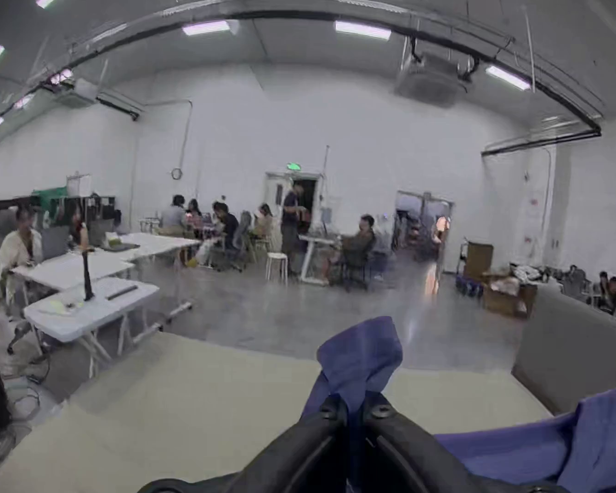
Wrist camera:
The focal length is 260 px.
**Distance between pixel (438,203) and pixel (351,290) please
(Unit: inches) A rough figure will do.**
164 inches.

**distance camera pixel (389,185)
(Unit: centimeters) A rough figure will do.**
661 centimeters.

